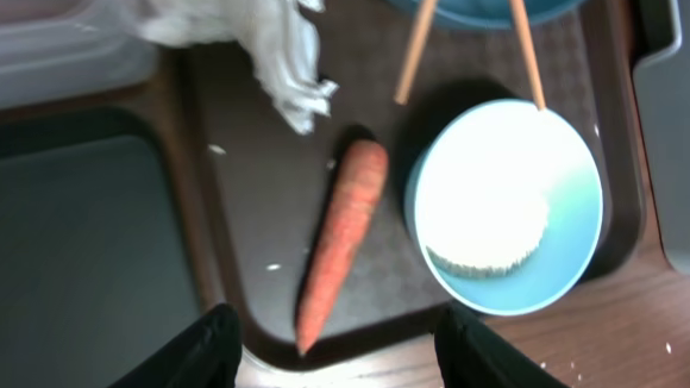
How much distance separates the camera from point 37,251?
0.667 ft

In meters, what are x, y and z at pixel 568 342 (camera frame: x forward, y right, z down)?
(0.288, 0.164, 0.109)

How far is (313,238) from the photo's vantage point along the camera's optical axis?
0.239 meters

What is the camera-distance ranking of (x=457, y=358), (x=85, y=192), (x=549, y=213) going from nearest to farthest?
(x=457, y=358), (x=85, y=192), (x=549, y=213)

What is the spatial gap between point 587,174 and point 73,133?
0.971 feet

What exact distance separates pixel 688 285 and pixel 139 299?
0.402 metres

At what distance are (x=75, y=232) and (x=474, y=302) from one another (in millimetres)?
224

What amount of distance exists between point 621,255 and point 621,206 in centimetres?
3.6

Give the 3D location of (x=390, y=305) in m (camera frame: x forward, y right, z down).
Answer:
(0.252, 0.029, 0.072)

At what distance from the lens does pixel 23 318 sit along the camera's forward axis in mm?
202

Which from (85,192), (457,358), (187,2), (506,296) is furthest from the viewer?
(506,296)

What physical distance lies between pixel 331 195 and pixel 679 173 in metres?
0.254

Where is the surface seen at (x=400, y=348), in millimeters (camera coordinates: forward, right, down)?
(252, 36, 100)

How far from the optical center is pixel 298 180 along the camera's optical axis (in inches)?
9.27

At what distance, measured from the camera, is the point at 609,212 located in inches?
11.46

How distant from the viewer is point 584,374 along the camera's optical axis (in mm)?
293

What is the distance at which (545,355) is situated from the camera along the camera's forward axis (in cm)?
28.4

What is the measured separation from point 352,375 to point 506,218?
14.2 cm

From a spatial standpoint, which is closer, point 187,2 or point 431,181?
point 187,2

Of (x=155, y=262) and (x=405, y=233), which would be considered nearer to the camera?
(x=155, y=262)

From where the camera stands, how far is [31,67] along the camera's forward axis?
145 millimetres

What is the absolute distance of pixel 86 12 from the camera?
0.125 m

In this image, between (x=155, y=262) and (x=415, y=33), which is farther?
(x=155, y=262)
